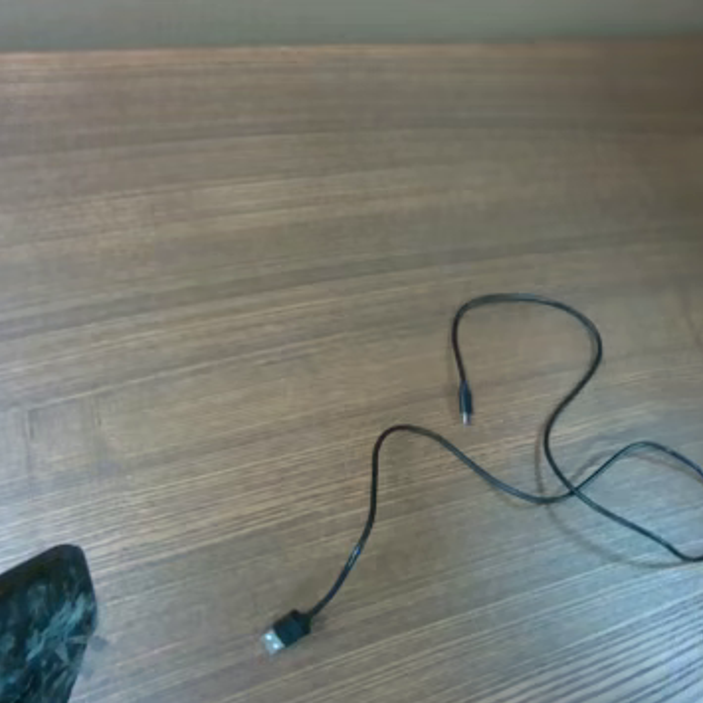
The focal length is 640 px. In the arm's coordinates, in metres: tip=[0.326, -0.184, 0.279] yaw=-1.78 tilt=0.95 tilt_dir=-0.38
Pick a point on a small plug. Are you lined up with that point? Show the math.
Small plug: at (292, 626)
Going straight down, the gripper lands at: (282, 655)
Offset right in the picture ~ 0.004 m
Offset up in the picture ~ 0.014 m
Picture right, in the arm's axes = (cos(yaw), sin(yaw)) = (cos(-1.78), sin(-1.78)) = (-0.208, -0.978)
Picture up, in the arm's axes = (-sin(yaw), cos(yaw)) = (0.978, -0.208)
Move = offset right * picture right + offset up * picture up = 0.004 * (-0.208, -0.978) + 0.014 * (0.978, -0.208) = (0.013, -0.007) m
Target = tip + move = (0.326, -0.184) + (0.013, -0.007) = (0.339, -0.191) m
Distance to move = sqrt(0.013**2 + (-0.007)**2) = 0.015 m
Lined up (within 0.02 m)? 0.015 < 0.02, so yes
